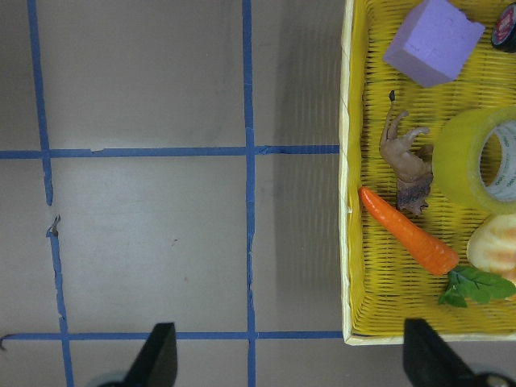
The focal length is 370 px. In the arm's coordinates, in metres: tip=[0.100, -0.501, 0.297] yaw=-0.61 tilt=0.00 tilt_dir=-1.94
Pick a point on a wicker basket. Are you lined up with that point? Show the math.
Wicker basket: at (388, 289)
Going straight down, the gripper lands at: (271, 217)
Gap right in the image: about 0.139 m
Gap up in the image: about -0.092 m
Image right, in the arm's axes = (cos(yaw), sin(yaw)) = (cos(-0.61), sin(-0.61)) = (0.820, -0.573)
Image up, in the arm's axes = (-sin(yaw), cos(yaw)) = (0.573, 0.820)
Move = gap right * image right + gap up * image up = 0.139 * (0.820, -0.573) + (-0.092) * (0.573, 0.820) = (0.061, -0.155) m
New position = tip + move = (0.100, -0.501) + (0.061, -0.155) = (0.161, -0.656) m
Length of the move = sqrt(0.061^2 + (-0.155)^2) = 0.167 m
Lined up (within 0.02 m)? 0.167 >= 0.02, so no
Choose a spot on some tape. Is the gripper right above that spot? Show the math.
Tape: at (459, 145)
Going straight down, the gripper lands at: (271, 217)
Gap right in the image: about 0.187 m
Gap up in the image: about 0.078 m
Image right, in the arm's axes = (cos(yaw), sin(yaw)) = (cos(-0.61), sin(-0.61)) = (0.820, -0.573)
Image up, in the arm's axes = (-sin(yaw), cos(yaw)) = (0.573, 0.820)
Move = gap right * image right + gap up * image up = 0.187 * (0.820, -0.573) + 0.078 * (0.573, 0.820) = (0.198, -0.043) m
New position = tip + move = (0.100, -0.501) + (0.198, -0.043) = (0.298, -0.544) m
Length of the move = sqrt(0.198^2 + (-0.043)^2) = 0.203 m
Lined up (within 0.02 m)? 0.203 >= 0.02, so no
